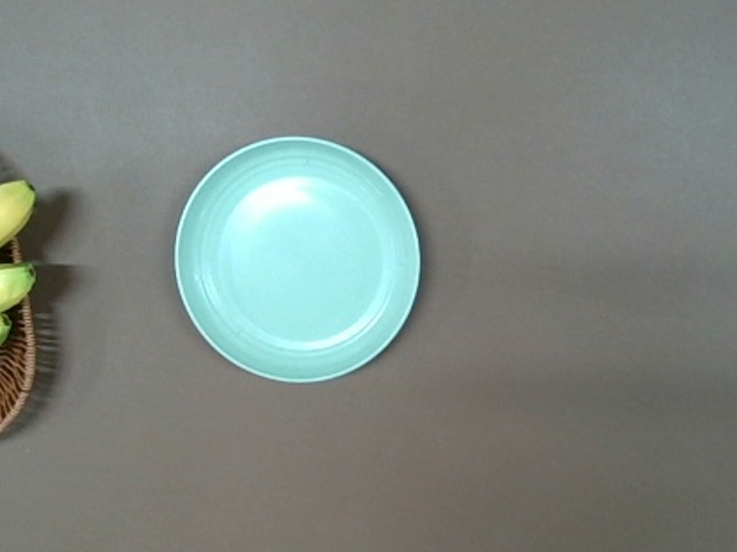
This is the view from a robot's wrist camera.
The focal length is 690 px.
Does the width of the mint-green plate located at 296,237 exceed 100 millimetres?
yes
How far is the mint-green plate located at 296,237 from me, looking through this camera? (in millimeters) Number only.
571
